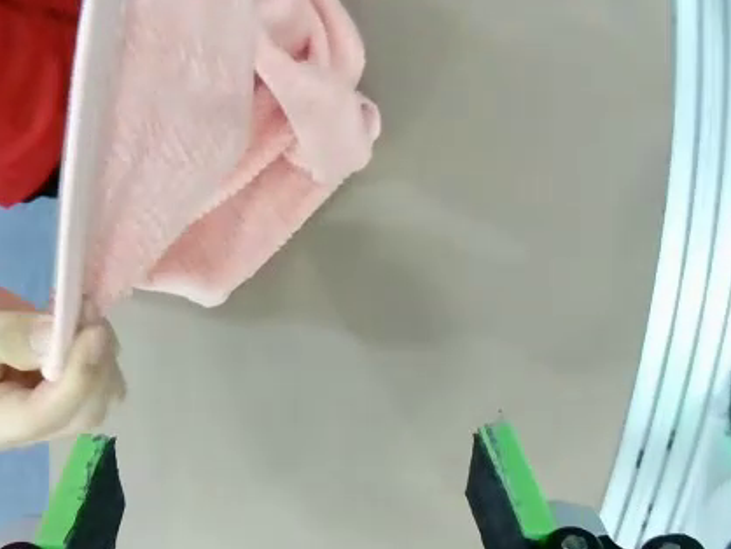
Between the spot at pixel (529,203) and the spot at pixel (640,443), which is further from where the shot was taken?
The spot at pixel (640,443)
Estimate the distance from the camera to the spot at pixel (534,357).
52.1 cm
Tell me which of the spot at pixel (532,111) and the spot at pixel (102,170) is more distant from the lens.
The spot at pixel (532,111)
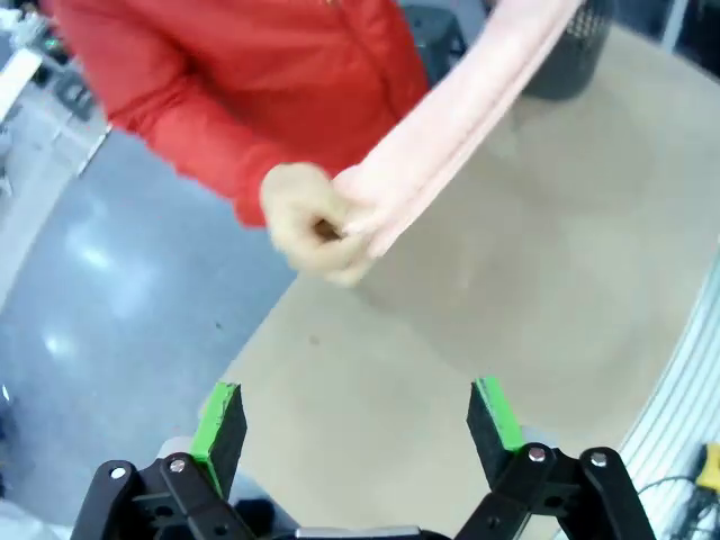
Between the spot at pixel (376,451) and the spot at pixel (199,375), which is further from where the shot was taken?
The spot at pixel (199,375)
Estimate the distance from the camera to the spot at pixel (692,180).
54.5 cm
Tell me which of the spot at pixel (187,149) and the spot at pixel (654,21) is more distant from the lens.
The spot at pixel (654,21)
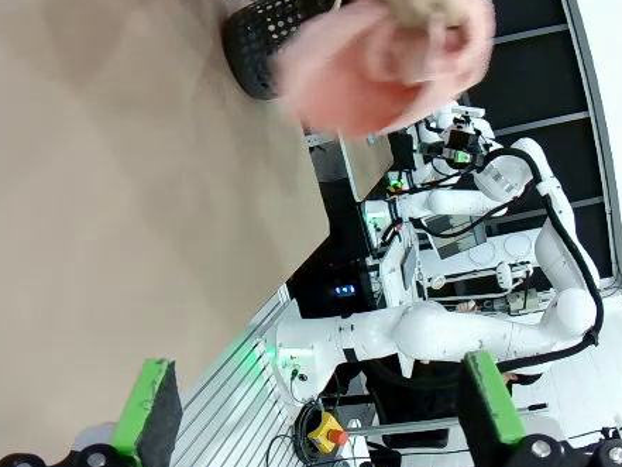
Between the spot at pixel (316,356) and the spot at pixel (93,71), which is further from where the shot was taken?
The spot at pixel (316,356)
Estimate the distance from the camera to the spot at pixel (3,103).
41.9 cm
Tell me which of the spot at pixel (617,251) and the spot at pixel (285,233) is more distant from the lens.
The spot at pixel (617,251)
